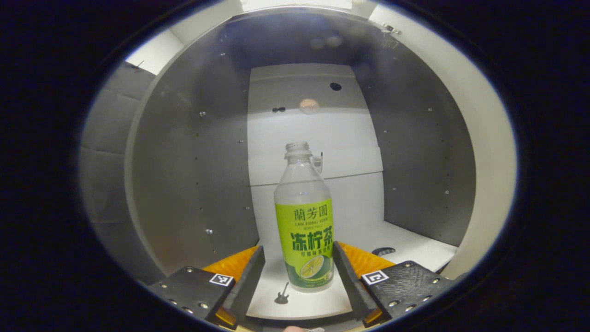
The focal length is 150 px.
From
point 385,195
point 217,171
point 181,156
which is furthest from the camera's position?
point 385,195

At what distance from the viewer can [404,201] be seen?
27.4 cm

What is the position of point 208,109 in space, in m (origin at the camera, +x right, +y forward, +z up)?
(-0.128, 0.176, 0.099)

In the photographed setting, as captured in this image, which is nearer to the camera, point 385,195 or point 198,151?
point 198,151

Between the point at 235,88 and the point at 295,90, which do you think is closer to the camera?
the point at 235,88

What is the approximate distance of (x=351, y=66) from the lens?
1.262ft

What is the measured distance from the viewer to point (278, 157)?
370mm

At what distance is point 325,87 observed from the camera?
0.40m

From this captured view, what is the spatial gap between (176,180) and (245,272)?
115 mm

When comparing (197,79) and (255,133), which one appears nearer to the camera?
(197,79)

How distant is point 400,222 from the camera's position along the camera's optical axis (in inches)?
10.97

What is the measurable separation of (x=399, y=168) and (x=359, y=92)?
0.31 meters

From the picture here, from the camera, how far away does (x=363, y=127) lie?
1.262 ft

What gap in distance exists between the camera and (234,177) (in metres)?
0.27

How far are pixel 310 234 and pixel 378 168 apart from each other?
0.34 meters

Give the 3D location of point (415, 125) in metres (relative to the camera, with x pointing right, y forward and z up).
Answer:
(0.247, 0.213, 0.101)

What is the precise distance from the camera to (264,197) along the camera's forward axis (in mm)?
361

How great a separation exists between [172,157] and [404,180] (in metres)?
0.41

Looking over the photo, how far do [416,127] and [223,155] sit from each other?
375 mm

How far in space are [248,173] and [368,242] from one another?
1.139 ft

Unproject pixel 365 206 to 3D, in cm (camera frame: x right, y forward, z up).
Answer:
(19.7, 36.5, -12.0)

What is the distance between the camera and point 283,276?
0.19 metres

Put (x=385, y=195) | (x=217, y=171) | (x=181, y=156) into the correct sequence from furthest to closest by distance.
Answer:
(x=385, y=195)
(x=217, y=171)
(x=181, y=156)
